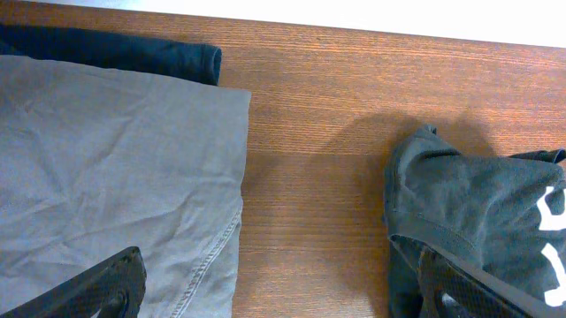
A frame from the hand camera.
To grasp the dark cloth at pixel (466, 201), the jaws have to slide right.
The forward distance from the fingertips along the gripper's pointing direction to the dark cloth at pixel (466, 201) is fifteen centimetres.
